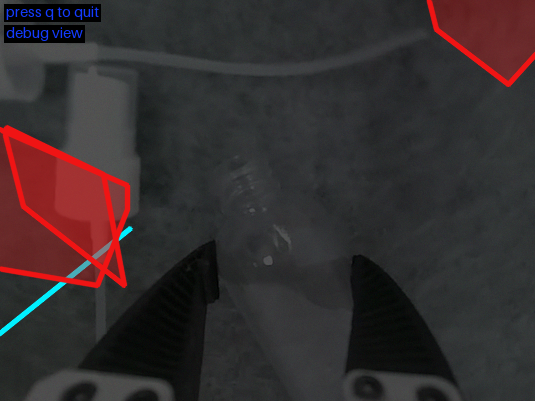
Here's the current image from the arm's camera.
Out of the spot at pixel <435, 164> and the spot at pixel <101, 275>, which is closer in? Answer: spot at pixel <101, 275>
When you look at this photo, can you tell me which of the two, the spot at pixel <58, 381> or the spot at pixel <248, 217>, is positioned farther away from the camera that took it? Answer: spot at pixel <248, 217>
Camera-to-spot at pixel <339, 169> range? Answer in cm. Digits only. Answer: 14.8
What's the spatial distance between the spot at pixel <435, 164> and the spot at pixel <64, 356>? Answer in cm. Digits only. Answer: 16.4
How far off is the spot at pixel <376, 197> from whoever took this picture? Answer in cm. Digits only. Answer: 15.6
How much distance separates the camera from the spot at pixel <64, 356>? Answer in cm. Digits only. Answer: 14.0
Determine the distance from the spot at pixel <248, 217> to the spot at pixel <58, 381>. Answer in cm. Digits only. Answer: 7.5
